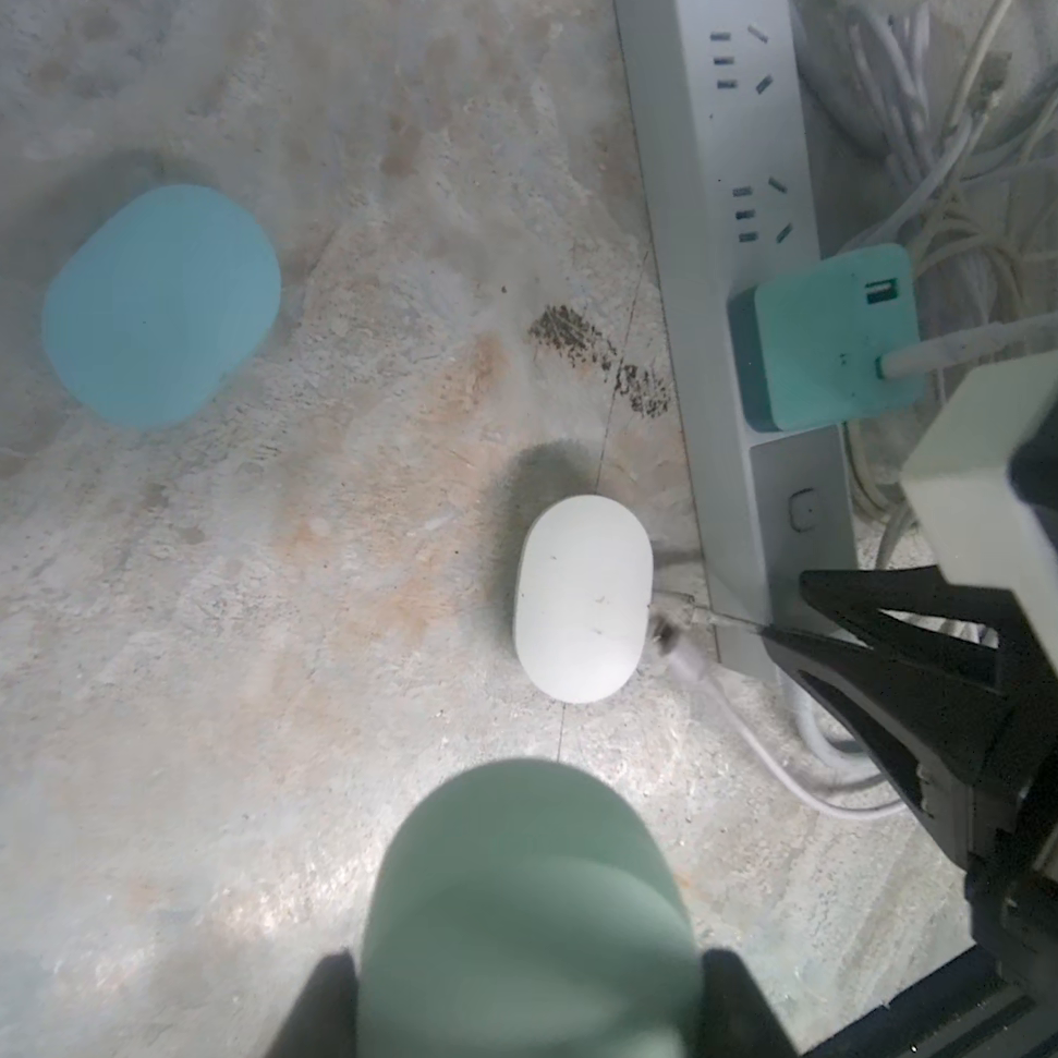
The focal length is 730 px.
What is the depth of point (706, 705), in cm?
27.4
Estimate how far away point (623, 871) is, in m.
0.084
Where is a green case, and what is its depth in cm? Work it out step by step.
Pixel: (522, 1037)
Edge pixels: (359, 979), (702, 984)
Apparent span = sqrt((702 - 359)**2 + (984 - 979)**2) = 343 px
Real span ~ 3.9 cm
Distance from the camera = focal length * real span / apparent span = 730 * 3.9 / 343 = 8.3 cm
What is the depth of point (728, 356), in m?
0.232
